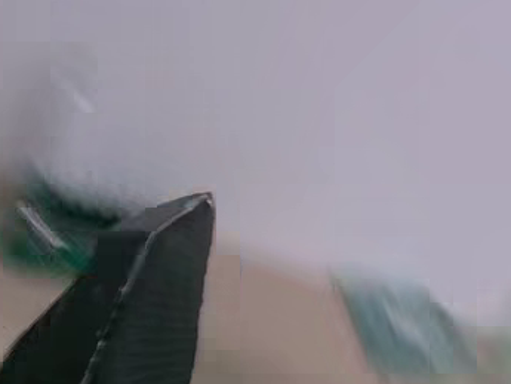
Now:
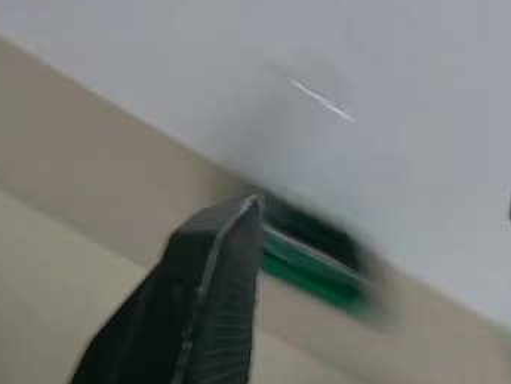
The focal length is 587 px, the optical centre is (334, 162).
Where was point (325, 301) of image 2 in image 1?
hidden
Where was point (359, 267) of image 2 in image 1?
hidden
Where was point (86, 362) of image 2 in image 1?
on the gripper
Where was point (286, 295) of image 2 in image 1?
hidden
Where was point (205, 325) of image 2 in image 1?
on the gripper
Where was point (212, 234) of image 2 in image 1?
on the gripper
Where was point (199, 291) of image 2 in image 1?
on the gripper
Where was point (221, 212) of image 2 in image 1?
on the gripper
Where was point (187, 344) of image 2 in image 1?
on the gripper
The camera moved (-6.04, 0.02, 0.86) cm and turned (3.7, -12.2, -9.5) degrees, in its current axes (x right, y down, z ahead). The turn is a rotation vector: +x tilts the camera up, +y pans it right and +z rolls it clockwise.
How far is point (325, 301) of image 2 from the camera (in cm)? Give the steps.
Same point in image 1: hidden, so can't triangulate
Depth by eye ≈ 49.5 cm
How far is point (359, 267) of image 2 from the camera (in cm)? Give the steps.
Same point in image 1: hidden, so can't triangulate
Depth by eye ≈ 53.1 cm
